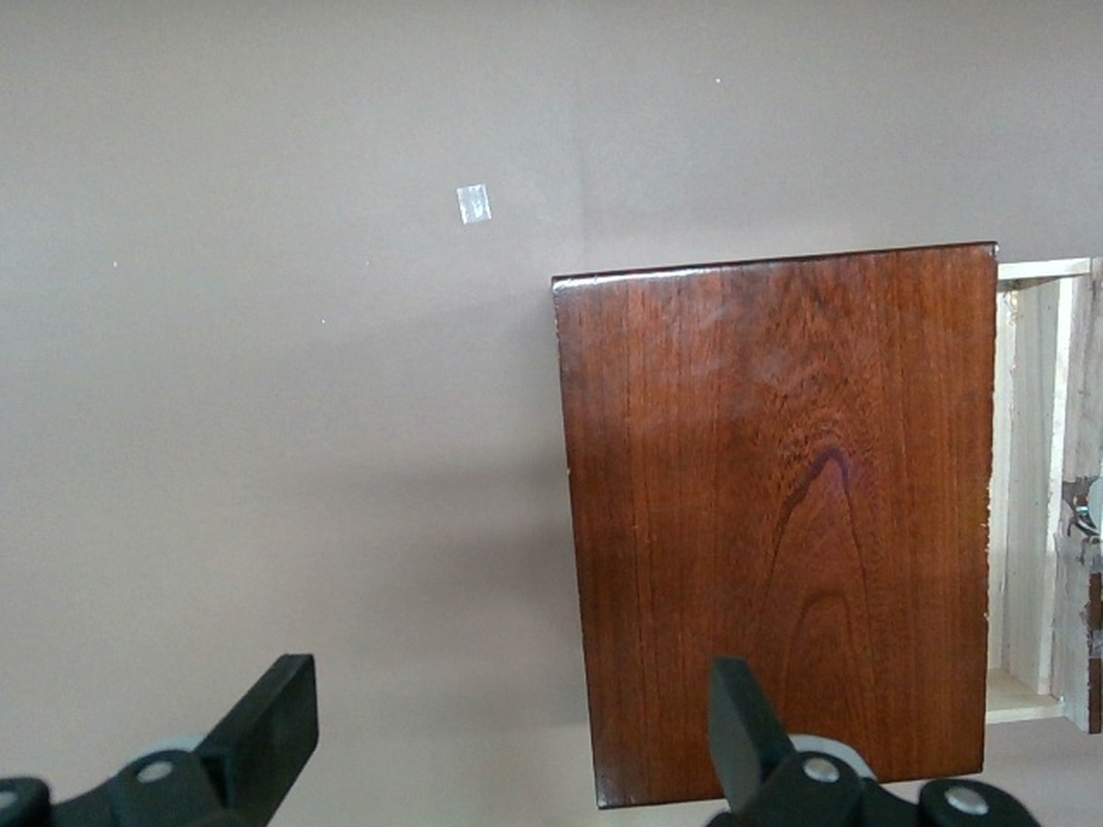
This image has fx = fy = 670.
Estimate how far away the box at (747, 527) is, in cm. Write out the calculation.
Actual size ≈ 25.3 cm
Edges: (574, 542), (988, 508)
Size in the image = √((988 − 574)² + (542 − 508)²) = 415 px
Depth = focal length × actual size ÷ size in the image = 670 × 25.3 ÷ 415 = 40.8 cm
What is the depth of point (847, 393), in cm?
39.2
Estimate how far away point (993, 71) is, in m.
0.560
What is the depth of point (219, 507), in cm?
60.9
